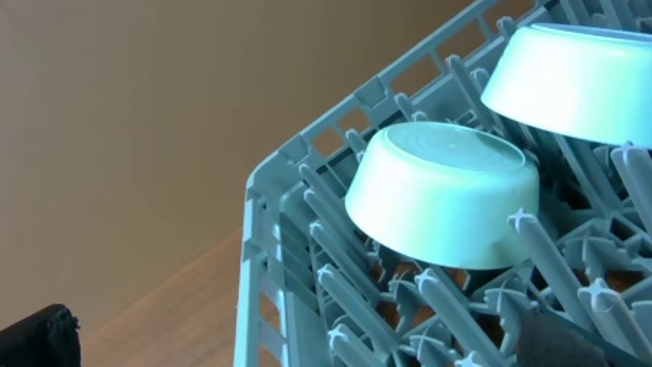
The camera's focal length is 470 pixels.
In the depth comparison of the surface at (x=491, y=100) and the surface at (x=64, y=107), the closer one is the surface at (x=491, y=100).
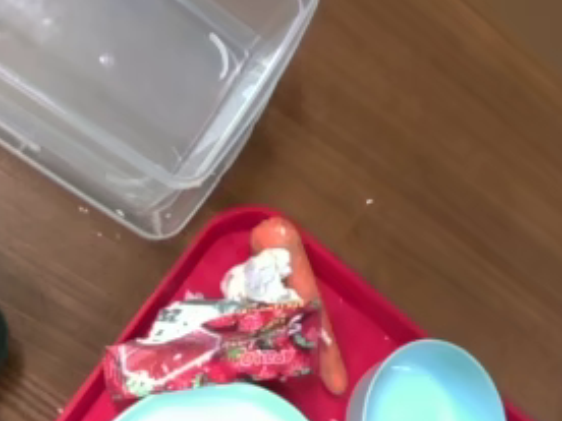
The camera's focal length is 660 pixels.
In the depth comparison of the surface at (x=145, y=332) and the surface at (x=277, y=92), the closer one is the surface at (x=145, y=332).
